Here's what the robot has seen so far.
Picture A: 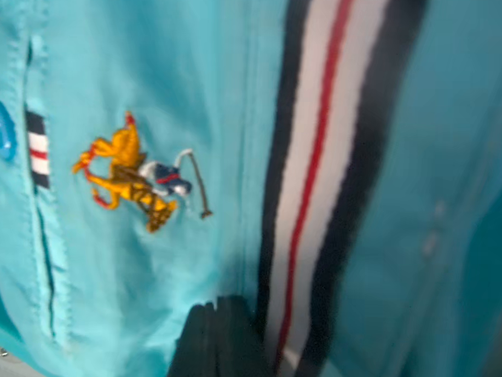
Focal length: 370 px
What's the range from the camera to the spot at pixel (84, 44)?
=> 8.3 cm.
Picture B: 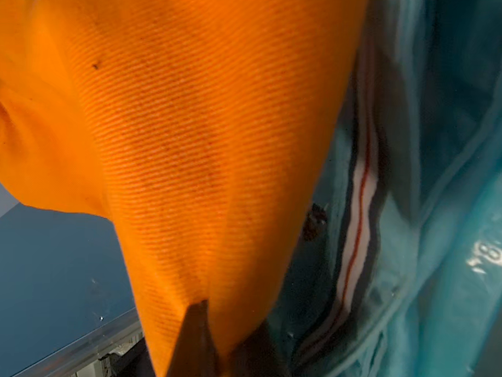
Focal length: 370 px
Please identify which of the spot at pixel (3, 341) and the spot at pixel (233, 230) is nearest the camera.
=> The spot at pixel (233, 230).
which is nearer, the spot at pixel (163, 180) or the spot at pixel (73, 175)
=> The spot at pixel (163, 180).
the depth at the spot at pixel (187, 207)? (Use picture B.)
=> 8.4 cm.
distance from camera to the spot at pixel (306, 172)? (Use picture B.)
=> 8.1 cm.
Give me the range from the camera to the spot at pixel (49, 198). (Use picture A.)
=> 11.0 cm.
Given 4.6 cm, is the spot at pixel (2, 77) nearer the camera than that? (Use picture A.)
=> No.
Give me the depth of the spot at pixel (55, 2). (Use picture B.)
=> 8.6 cm.
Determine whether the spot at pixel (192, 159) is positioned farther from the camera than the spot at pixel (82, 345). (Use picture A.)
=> No.
